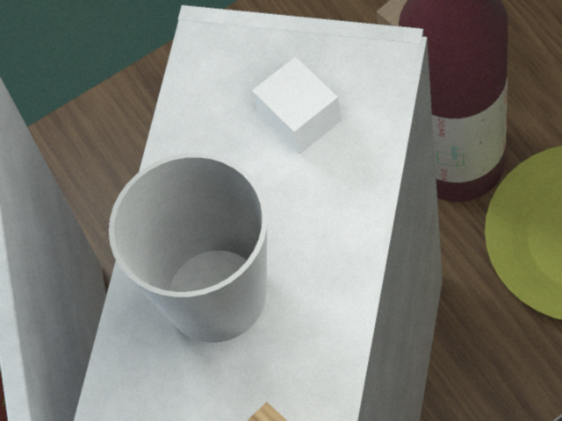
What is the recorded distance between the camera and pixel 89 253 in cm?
138.4

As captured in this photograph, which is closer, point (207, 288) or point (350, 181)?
point (207, 288)

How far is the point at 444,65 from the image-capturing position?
1224 millimetres

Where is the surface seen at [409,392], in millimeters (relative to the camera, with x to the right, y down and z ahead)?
(102, 144, 1223)

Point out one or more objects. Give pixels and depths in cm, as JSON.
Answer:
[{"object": "block", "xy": [297, 105], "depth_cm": 99.3}]

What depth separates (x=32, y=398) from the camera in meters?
0.97

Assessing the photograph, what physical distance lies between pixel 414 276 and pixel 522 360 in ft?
0.80

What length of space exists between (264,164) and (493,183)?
46.5 centimetres

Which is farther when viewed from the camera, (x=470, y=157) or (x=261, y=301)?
(x=470, y=157)

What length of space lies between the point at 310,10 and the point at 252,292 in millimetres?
686

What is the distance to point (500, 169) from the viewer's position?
1420mm

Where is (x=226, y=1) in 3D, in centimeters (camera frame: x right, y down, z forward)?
(-8.5, -33.0, 243.7)

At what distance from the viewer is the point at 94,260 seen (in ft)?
4.62

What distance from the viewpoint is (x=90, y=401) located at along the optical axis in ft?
3.12

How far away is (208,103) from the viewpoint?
1037 millimetres

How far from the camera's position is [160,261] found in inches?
37.62

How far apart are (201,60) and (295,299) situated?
19.1 centimetres

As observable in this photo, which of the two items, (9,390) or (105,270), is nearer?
(9,390)
